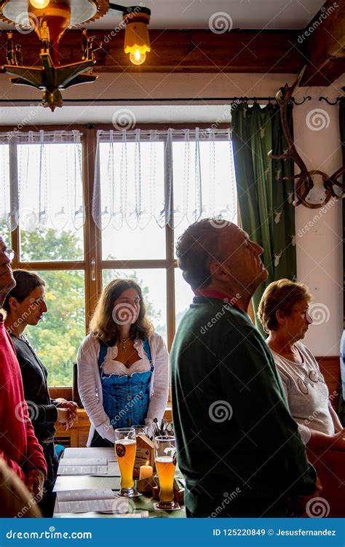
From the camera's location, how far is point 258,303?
3.75m

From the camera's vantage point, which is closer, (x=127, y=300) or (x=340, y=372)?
(x=127, y=300)

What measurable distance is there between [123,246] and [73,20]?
7.28ft

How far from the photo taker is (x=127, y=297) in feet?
9.29

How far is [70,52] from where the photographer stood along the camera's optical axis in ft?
11.9

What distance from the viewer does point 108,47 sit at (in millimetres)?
3639

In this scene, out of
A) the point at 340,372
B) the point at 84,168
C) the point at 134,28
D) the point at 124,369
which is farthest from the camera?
the point at 84,168

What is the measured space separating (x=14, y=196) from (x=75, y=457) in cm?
229

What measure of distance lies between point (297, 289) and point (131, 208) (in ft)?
6.49

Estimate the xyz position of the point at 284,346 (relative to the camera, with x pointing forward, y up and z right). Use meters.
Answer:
(2.27, -0.29, 0.45)

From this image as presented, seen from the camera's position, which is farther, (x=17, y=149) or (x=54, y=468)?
(x=17, y=149)

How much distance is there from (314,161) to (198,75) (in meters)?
0.99

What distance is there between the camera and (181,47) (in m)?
3.68

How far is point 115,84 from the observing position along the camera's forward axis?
12.4ft

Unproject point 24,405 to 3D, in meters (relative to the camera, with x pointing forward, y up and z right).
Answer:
(1.97, -0.46, -0.52)

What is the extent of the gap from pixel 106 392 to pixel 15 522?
1.50 meters

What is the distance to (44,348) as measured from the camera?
4125mm

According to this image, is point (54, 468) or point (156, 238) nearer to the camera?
point (54, 468)

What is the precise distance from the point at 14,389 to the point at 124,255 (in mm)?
2404

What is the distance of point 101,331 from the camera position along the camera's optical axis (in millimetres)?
2758

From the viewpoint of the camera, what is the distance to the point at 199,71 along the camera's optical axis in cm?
376

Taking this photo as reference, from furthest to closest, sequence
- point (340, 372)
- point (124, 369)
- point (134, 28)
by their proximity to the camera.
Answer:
1. point (340, 372)
2. point (124, 369)
3. point (134, 28)

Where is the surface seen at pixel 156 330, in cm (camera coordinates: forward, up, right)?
(416, -42, -12)
